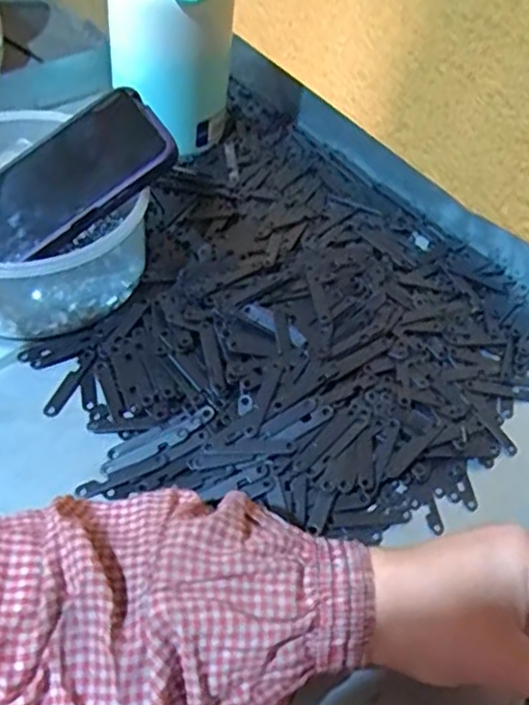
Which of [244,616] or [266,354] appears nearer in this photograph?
[244,616]

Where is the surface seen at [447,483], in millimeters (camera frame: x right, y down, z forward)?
(109, 78, 413)

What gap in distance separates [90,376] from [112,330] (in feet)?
0.112

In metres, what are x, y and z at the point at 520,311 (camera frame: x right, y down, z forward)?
(0.185, -0.029, 0.505)

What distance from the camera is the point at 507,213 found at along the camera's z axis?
53.82 inches

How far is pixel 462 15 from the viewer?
50.26 inches

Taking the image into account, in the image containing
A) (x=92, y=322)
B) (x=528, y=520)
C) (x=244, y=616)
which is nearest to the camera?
(x=244, y=616)

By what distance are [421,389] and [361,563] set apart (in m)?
0.163

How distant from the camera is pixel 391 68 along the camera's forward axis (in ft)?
4.787

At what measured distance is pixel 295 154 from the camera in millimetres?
597

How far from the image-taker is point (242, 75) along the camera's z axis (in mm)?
652

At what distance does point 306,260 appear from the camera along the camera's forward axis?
1.611 ft

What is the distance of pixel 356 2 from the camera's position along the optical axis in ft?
4.685

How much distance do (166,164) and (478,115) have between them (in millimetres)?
1051

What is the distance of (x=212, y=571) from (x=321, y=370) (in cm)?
17.7

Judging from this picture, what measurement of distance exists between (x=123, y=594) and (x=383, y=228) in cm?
35.7

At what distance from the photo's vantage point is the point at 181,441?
39.9cm

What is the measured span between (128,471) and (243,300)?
0.134 metres

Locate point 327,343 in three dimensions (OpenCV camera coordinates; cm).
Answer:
(3.9, -0.5, 43.8)

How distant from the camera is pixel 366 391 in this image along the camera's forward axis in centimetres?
42.3

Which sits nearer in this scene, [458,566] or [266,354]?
[458,566]

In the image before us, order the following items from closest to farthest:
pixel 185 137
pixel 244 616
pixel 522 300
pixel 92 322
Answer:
pixel 244 616 → pixel 92 322 → pixel 522 300 → pixel 185 137

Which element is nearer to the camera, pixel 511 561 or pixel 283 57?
pixel 511 561
